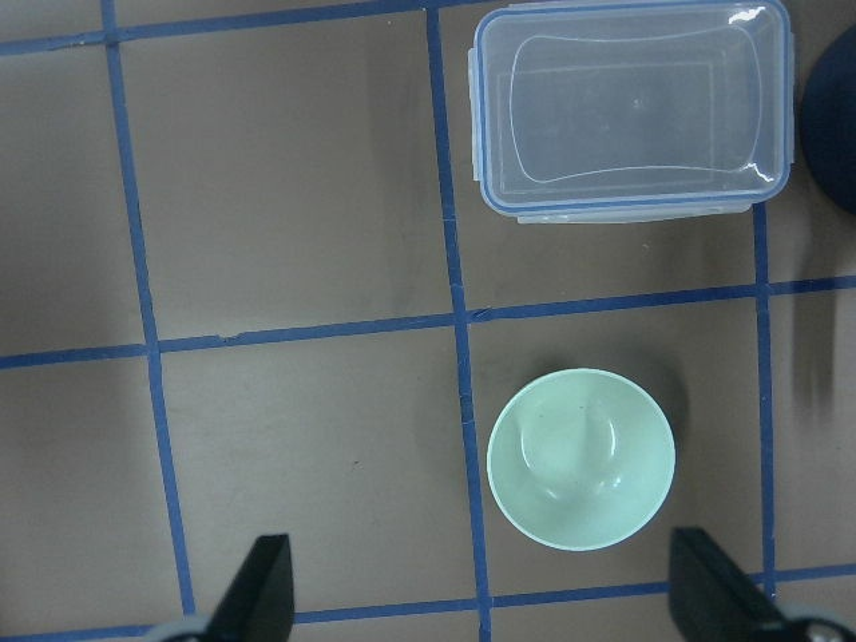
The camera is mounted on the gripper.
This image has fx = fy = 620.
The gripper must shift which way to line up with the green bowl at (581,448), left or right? Right.
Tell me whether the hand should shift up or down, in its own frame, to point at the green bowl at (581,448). Down.
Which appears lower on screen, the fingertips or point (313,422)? The fingertips.
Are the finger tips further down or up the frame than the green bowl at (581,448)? Down.
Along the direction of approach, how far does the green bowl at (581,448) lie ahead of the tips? 33.2 cm.
